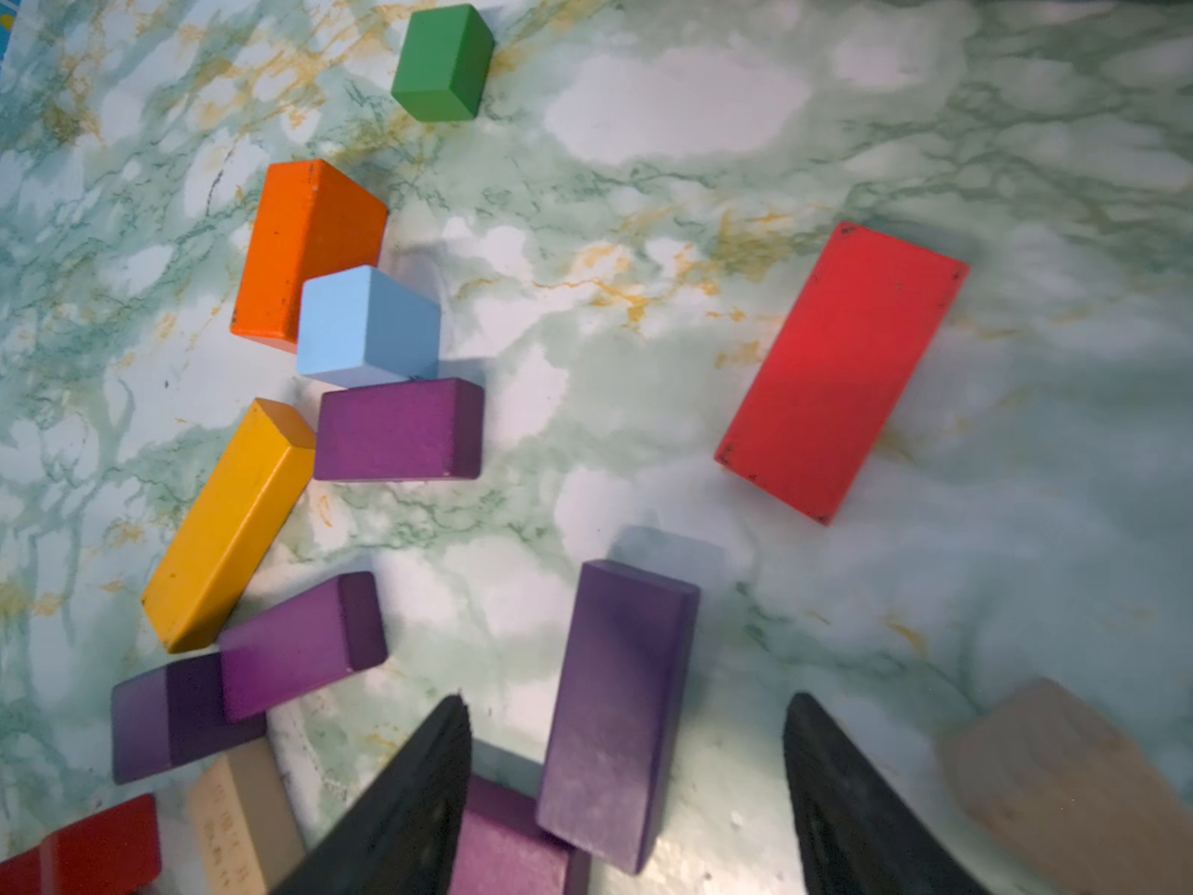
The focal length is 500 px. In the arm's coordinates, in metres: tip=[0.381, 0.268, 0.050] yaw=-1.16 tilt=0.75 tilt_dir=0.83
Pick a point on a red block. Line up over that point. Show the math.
Red block: pixel (842, 372)
Spot straight below the gripper: (650, 692)
Offset right in the picture ≈ 0.046 m
Offset up in the picture ≈ 0.067 m
Picture right, in the arm's axes = (cos(yaw), sin(yaw)) = (cos(-1.16), sin(-1.16)) = (0.399, -0.917)
Picture up, in the arm's axes = (-sin(yaw), cos(yaw)) = (0.917, 0.399)
Move = offset right × picture right + offset up × picture up = 0.046 × (0.399, -0.917) + 0.067 × (0.917, 0.399) = (0.080, -0.015) m
Goal = tip + move = (0.381, 0.268) + (0.080, -0.015) = (0.461, 0.253) m
Length of the move = √(0.080² + (-0.015)²) = 0.081 m
Lined up before moving (within 0.02 m)? 0.081 ≥ 0.02, so no
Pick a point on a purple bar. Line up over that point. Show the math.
Purple bar: pixel (616, 681)
Spot straight below the gripper: (650, 692)
Offset right in the picture ≈ -0.008 m
Offset up in the picture ≈ 0.001 m
Picture right, in the arm's axes = (cos(yaw), sin(yaw)) = (cos(-1.16), sin(-1.16)) = (0.399, -0.917)
Picture up, in the arm's axes = (-sin(yaw), cos(yaw)) = (0.917, 0.399)
Move = offset right × picture right + offset up × picture up = -0.008 × (0.399, -0.917) + 0.001 × (0.917, 0.399) = (-0.002, 0.008) m
Goal = tip + move = (0.381, 0.268) + (-0.002, 0.008) = (0.379, 0.276) m
Length of the move = √((-0.002)² + 0.008²) = 0.008 m
Lined up before moving (within 0.02 m)? 0.008 < 0.02, so yes
